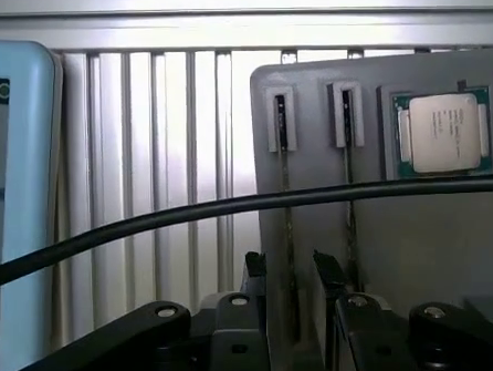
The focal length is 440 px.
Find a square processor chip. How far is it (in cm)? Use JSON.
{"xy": [443, 129], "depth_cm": 23.8}
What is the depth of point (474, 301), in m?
0.248
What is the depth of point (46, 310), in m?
0.237
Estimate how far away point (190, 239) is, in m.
0.268
